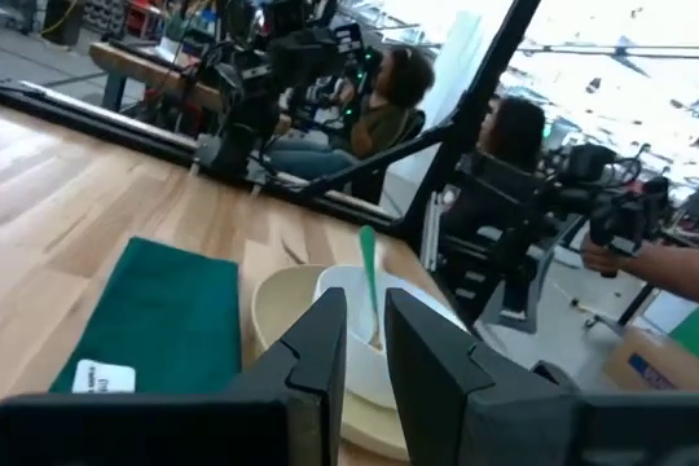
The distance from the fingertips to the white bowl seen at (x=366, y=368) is 0.24 m.
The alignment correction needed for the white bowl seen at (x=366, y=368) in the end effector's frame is 0.01 m to the right and 0.15 m down.
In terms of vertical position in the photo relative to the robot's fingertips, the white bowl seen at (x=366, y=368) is further down.
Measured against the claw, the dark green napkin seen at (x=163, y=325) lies left.
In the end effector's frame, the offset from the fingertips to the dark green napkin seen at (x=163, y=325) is 0.15 m to the left, 0.13 m down and 0.20 m forward.
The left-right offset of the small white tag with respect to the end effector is 0.16 m to the left.
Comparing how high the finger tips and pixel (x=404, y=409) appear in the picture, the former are higher.
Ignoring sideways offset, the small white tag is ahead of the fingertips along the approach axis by 0.12 m.
